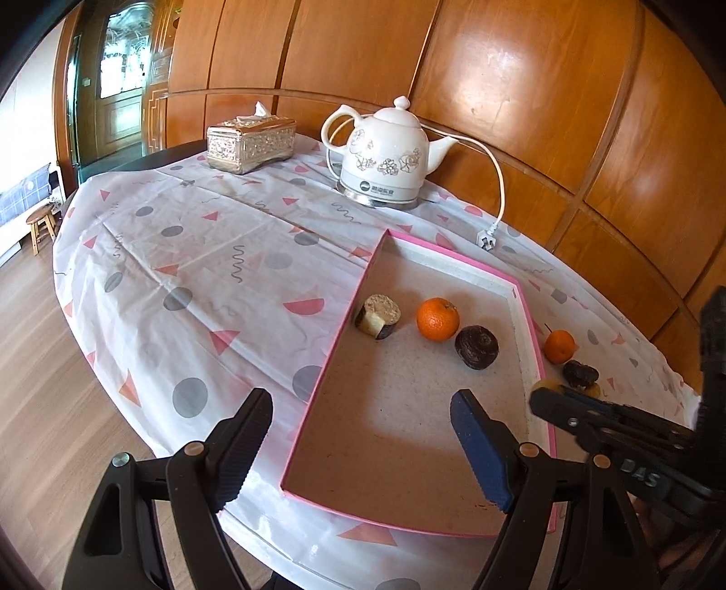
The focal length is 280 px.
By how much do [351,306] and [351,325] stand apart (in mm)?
24

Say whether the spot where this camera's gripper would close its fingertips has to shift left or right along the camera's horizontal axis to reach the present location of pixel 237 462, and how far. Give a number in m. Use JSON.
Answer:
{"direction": "left", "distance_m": 0.039}

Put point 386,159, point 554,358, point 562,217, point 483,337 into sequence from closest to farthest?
1. point 483,337
2. point 554,358
3. point 386,159
4. point 562,217

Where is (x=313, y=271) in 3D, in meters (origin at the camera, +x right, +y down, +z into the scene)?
(-0.049, -0.048, 0.292)

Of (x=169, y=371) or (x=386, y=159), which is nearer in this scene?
(x=169, y=371)

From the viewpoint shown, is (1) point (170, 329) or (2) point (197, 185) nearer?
(1) point (170, 329)

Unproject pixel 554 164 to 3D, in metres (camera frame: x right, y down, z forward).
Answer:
(0.366, -0.285, 0.371)

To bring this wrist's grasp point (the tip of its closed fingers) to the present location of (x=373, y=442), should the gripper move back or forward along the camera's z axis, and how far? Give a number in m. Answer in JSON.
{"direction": "forward", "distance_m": 0.045}

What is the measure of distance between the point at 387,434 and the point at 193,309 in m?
0.19

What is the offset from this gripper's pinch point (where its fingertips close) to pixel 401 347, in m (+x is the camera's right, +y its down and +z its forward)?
(0.036, -0.008, 0.109)

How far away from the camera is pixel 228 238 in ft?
1.00

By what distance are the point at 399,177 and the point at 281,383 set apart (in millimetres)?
366

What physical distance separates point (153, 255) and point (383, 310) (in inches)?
10.56

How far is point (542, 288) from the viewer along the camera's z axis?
37.3cm

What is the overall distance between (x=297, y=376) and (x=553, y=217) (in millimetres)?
544

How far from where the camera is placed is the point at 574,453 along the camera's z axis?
196 mm

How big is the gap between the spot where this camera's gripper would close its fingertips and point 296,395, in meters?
0.08

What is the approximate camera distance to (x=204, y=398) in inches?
6.68

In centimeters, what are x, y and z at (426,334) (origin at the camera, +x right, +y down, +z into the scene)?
(5.8, 1.6, 23.9)

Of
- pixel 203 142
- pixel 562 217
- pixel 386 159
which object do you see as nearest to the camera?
pixel 386 159

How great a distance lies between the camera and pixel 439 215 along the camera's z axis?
480 millimetres

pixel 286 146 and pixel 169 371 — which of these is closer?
pixel 169 371

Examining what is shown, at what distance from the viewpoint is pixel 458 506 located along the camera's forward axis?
150 millimetres

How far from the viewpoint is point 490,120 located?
38.9 centimetres

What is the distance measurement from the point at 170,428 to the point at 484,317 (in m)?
0.32

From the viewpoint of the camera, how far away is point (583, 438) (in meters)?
0.10

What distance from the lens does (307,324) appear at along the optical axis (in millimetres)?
238
